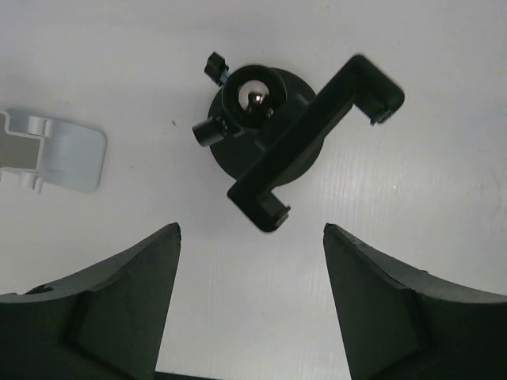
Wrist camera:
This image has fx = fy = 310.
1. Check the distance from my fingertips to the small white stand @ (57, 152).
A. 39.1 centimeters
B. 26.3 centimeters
B
